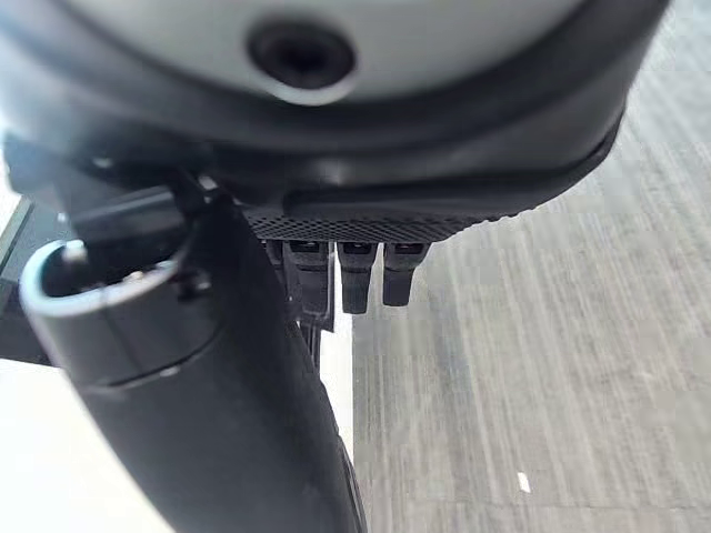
What distance is point (334, 485) from the camera at in cm? No need to be exact. Say it as you would aloud.

eight centimetres

Depth to point (502, 121), please. Measure in cm. No need to be exact. Say it as you would aloud.

five centimetres

Could you tell me how far apart point (334, 485) and point (296, 456) really are in cm? No need to be exact. Say it as you would aloud.

two centimetres

